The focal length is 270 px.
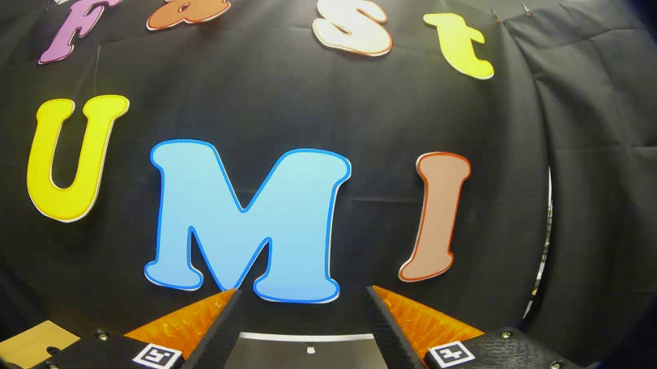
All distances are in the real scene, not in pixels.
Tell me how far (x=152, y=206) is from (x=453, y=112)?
63.6cm

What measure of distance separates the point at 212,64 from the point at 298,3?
10.92 inches

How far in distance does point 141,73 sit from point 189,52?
11.4 centimetres

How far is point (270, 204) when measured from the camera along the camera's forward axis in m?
0.395

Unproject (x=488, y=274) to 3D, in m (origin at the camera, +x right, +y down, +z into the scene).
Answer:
(0.407, 0.254, 0.525)

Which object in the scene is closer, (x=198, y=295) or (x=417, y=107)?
(x=198, y=295)

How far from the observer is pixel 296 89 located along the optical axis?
1.435ft

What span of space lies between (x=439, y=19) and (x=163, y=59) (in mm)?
715

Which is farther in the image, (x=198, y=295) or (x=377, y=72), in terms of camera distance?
(x=377, y=72)

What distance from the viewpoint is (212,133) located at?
0.398m

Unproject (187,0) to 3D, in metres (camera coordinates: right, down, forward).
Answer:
(-0.335, -0.526, 0.412)

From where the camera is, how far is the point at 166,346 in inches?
2.64

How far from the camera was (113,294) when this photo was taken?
0.339 metres

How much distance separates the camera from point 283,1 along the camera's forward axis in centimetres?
45.9

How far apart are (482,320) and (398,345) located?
0.670 m

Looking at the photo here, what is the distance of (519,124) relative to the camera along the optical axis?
1.758 feet

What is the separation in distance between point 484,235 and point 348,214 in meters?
0.366

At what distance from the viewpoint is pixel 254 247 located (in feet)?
1.267

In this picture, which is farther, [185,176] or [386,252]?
[386,252]

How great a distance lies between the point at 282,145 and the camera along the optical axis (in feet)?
1.378

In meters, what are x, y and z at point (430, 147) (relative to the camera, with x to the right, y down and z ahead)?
(0.205, -0.082, 0.485)
